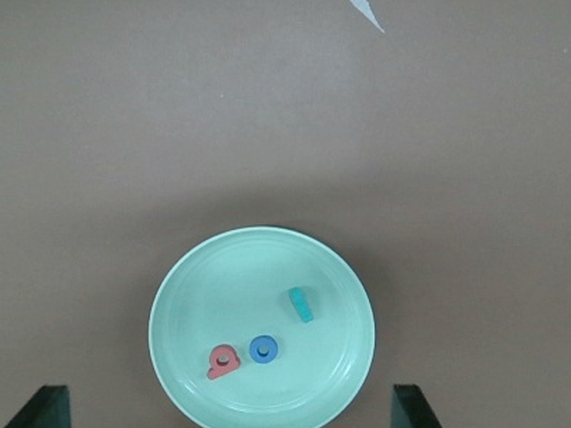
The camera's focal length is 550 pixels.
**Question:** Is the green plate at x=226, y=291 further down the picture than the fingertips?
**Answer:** No.

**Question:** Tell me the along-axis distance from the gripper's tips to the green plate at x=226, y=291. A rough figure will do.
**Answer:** I'd say 32 centimetres.

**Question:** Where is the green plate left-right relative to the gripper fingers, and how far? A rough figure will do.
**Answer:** Looks like 3 centimetres to the left.

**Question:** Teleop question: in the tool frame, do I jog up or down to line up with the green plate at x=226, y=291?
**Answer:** Move down.

